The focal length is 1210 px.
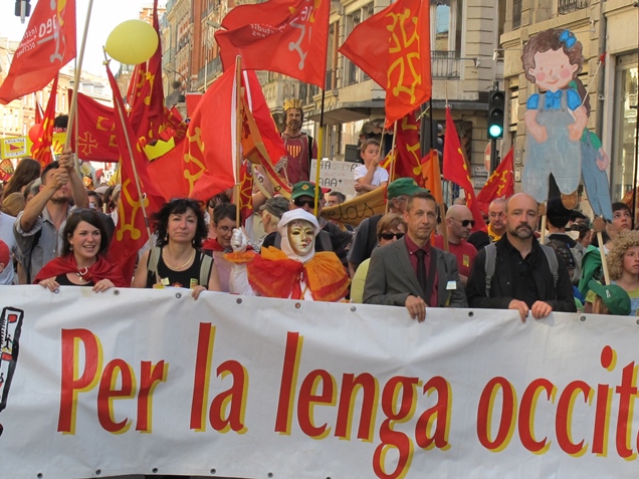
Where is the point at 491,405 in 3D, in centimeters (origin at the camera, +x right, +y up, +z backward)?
(89, -85, -618)

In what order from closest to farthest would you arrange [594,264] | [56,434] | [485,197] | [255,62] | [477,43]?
1. [56,434]
2. [594,264]
3. [255,62]
4. [485,197]
5. [477,43]

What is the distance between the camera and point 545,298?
254 inches

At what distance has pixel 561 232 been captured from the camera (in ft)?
29.7

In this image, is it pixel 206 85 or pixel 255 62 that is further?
pixel 206 85

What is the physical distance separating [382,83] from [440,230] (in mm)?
1263

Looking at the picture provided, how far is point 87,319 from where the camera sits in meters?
6.20

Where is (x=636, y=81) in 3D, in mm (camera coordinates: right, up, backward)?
(5394, 2686, -20348)

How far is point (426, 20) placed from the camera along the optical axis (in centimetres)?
916

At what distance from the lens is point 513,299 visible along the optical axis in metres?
6.34

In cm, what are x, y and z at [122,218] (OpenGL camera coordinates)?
(-124, 13, -763)

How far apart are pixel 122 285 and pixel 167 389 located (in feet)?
2.57

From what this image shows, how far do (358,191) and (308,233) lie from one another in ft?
13.6

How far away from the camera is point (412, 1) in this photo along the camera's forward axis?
9283 millimetres

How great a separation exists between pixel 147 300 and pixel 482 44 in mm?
25668

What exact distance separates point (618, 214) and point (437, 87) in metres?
19.5

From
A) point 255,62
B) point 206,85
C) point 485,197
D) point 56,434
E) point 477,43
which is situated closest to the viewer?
point 56,434

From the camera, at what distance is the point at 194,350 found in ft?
20.4

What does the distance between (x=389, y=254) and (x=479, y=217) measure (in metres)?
4.87

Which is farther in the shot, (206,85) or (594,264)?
(206,85)

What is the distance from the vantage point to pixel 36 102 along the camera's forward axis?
18.8 meters

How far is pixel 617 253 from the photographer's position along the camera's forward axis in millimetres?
7273

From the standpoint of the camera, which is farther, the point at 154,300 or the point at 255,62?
the point at 255,62
